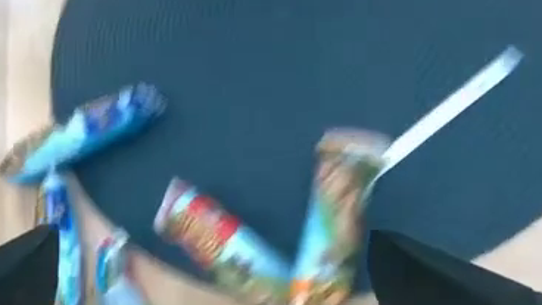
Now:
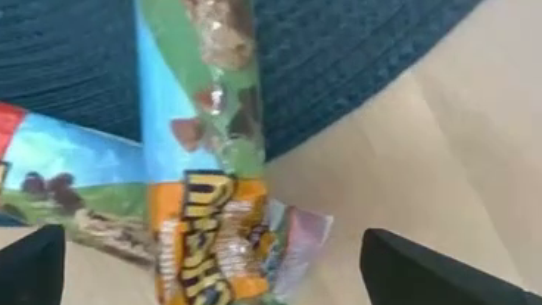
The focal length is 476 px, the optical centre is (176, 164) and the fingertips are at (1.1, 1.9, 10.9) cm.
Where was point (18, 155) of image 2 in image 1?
[231, 244]
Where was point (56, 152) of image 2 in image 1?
[250, 247]
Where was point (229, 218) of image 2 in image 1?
[325, 303]
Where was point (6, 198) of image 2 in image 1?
[213, 265]
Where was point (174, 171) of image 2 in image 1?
[308, 274]
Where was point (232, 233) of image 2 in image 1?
out of view
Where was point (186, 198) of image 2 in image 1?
[310, 287]
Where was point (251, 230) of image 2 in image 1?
out of view
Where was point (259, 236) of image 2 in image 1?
out of view
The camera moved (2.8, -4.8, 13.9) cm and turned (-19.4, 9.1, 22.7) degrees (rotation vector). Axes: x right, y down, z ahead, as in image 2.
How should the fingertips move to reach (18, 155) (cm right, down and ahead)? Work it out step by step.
Same point in image 1: (231, 244)
Lens distortion: small
Without the rotation = (231, 244) rotated by (19.4, -9.1, -22.7) degrees = (151, 73)
Shift in x = 151 - 18 = 133 px
Pixels from centre = 151 - 176 = -25 px
Depth = (focal length · move right - pixels from centre · move ahead) / shift = (476 · 2.8 - (-25) · 13.9) / 133 = (1332.8 - (-347.5)) / 133 = 1680.3 / 133 = 12.6 cm
Right of the camera = (x - centre x) · depth / focal length = (18 - 176) · 12.6 / 476 = -4.2 cm
Down from the camera = (y - centre y) · depth / focal length = (155 - 164) · 12.6 / 476 = -0.2 cm
From the fingertips = (right, down, depth) - fingertips = (-4.2, -0.2, 12.6) - (1.1, 1.9, 10.9) = (-5.3, -2.1, 1.7) cm
Is that point where the fingertips would close? no
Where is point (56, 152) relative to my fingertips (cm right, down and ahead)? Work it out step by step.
Same point in image 1: (250, 247)
Lens distortion: small
Without the rotation = (250, 247) rotated by (19.4, -9.1, -22.7) degrees = (170, 68)
Shift in x = 170 - 56 = 114 px
Pixels from centre = 170 - 176 = -6 px
Depth = (focal length · move right - pixels from centre · move ahead) / shift = (476 · 2.8 - (-6) · 13.9) / 114 = (1332.8 - (-83.4)) / 114 = 1416.2 / 114 = 12.4 cm
Right of the camera = (x - centre x) · depth / focal length = (56 - 176) · 12.4 / 476 = -3.1 cm
Down from the camera = (y - centre y) · depth / focal length = (152 - 164) · 12.4 / 476 = -0.3 cm
From the fingertips = (right, down, depth) - fingertips = (-3.1, -0.3, 12.4) - (1.1, 1.9, 10.9) = (-4.2, -2.2, 1.5) cm
Is that point where the fingertips would close? no
